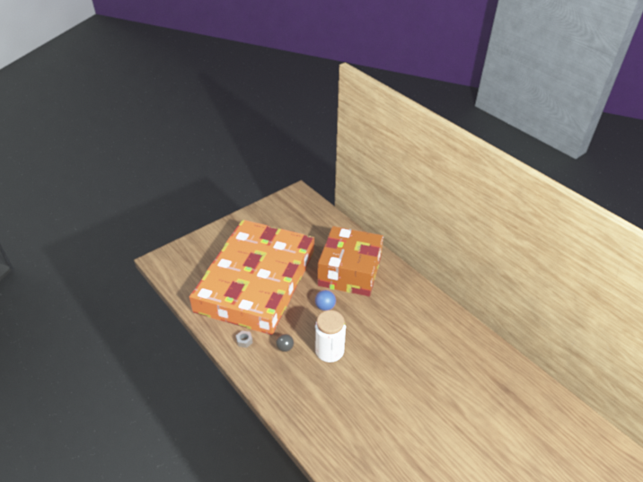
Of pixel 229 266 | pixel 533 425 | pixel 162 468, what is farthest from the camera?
pixel 162 468

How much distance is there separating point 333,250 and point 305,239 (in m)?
0.098

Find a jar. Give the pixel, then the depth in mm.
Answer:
(330, 336), 1171 mm

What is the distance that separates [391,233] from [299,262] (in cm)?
44.0

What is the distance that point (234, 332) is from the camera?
129.1 cm

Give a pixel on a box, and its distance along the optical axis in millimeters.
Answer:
(253,276), 1338 millimeters

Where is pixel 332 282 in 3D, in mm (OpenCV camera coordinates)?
(27, 100, 1372)

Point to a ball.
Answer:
(325,300)

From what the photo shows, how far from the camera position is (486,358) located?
1244mm

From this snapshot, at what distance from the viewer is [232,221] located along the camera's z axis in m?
1.569

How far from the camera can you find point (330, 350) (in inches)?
47.25

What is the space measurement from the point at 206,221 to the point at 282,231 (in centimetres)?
141.8

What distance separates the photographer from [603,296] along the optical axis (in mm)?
1195

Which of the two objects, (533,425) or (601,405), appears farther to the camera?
(601,405)

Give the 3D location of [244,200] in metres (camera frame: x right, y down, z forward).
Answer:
(-0.394, -0.207, 2.913)

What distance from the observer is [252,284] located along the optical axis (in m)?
1.320

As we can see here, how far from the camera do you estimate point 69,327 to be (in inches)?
91.16

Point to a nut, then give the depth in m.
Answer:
[243, 336], 1.276 m

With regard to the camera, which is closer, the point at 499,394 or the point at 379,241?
the point at 499,394

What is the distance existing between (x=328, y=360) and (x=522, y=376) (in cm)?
42.1

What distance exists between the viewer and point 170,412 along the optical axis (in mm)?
2039
